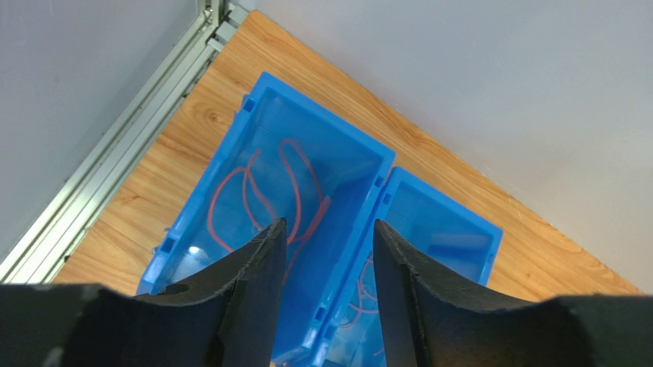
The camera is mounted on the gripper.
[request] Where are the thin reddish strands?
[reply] They are lying inside the two blue bins.
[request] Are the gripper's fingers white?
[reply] No, the gripper's fingers are black.
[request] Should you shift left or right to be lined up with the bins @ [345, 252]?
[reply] Right
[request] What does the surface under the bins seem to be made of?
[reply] It seems to be made of wood, or something with a wood-grain finish.
